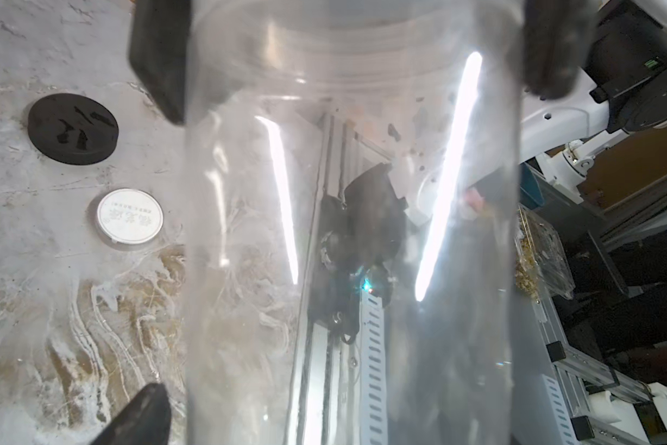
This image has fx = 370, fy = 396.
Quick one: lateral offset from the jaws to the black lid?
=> 10.1 inches left
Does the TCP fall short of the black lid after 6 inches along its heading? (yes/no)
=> yes
